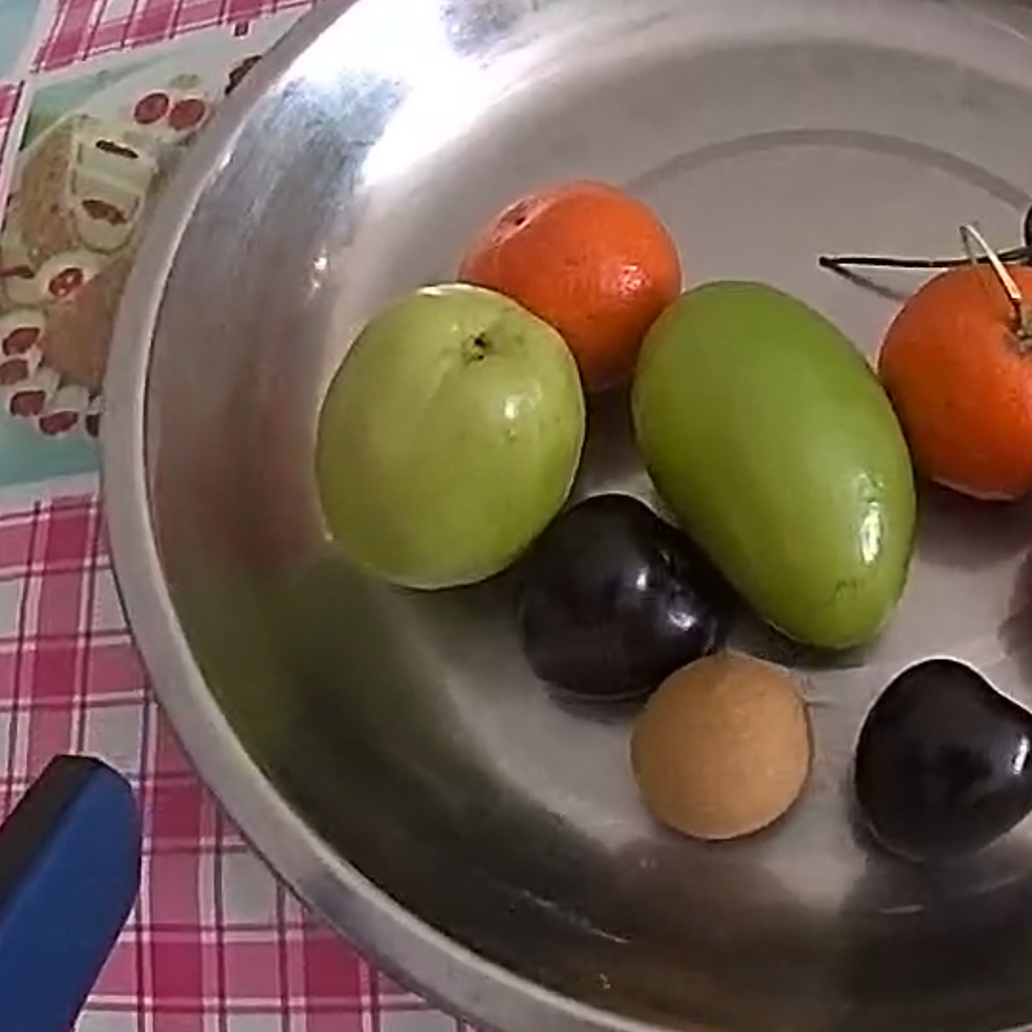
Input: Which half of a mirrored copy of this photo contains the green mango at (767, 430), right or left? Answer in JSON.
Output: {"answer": "left"}
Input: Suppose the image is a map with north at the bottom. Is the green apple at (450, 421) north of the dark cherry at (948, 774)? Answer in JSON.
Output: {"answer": "no"}
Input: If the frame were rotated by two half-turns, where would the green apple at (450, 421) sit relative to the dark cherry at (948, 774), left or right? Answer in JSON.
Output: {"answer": "left"}
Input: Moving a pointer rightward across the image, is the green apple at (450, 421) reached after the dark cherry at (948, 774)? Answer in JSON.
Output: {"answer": "no"}
